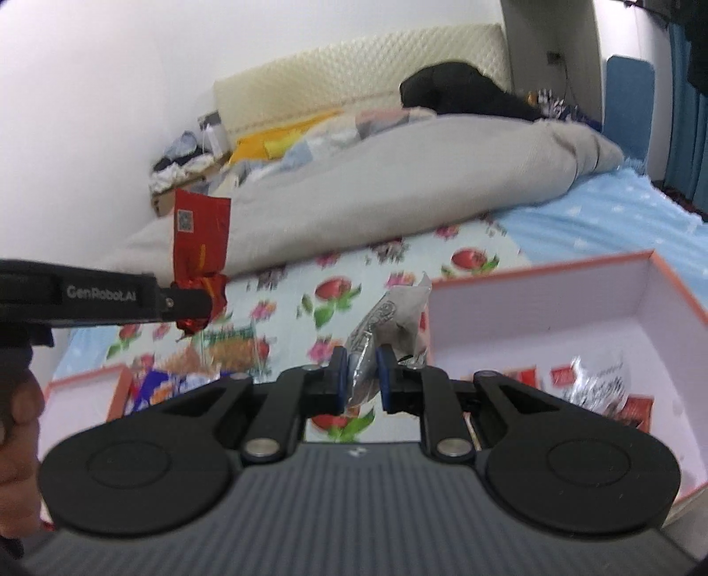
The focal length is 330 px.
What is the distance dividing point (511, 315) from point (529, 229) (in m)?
0.297

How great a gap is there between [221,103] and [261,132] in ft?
1.193

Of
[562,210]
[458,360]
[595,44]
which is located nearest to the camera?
[458,360]

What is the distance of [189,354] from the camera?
0.520 metres

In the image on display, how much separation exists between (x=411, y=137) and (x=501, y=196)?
0.326 meters

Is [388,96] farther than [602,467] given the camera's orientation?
Yes

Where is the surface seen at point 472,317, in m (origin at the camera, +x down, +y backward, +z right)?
(0.058, -0.403, 0.145)

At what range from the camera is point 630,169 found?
732 mm

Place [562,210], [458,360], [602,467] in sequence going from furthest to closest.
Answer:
[562,210] → [458,360] → [602,467]

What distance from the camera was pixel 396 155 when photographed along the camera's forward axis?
817 millimetres

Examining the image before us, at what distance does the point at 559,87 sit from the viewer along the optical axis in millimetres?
1588

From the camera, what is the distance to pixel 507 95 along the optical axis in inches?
39.40

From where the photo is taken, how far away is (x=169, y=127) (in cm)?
186.2

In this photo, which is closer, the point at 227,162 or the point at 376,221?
the point at 376,221

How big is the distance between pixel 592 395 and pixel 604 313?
13.8 centimetres

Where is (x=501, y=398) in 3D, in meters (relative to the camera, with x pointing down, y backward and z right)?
(0.032, -0.074, 0.036)

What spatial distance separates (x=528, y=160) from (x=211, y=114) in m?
1.965

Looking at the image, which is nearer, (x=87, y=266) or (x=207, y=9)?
(x=87, y=266)

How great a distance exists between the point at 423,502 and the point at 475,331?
1.326ft

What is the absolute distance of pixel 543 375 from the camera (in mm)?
356

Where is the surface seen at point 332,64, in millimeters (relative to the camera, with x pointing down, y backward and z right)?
(-1207, -1632, -164)

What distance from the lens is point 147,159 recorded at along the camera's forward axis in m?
1.654

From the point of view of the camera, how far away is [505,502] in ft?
0.130
